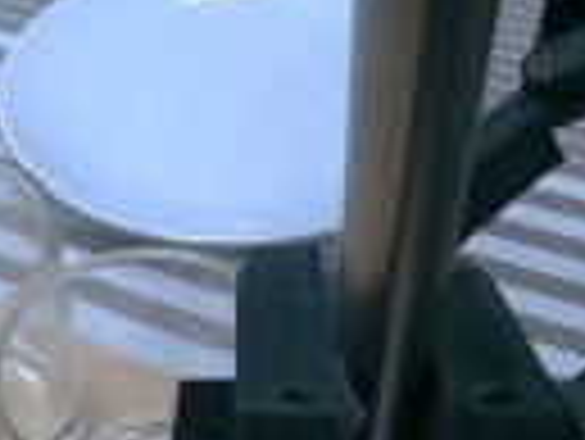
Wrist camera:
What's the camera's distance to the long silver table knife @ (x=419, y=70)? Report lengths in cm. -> Approx. 6.6 cm
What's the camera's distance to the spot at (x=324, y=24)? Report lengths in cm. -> Approx. 46.7 cm
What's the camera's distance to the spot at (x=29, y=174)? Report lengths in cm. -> Approx. 37.2 cm
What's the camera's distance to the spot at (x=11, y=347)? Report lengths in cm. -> Approx. 23.8 cm
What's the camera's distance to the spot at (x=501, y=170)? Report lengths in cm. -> Approx. 22.5 cm
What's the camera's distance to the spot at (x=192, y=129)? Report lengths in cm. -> Approx. 41.6 cm
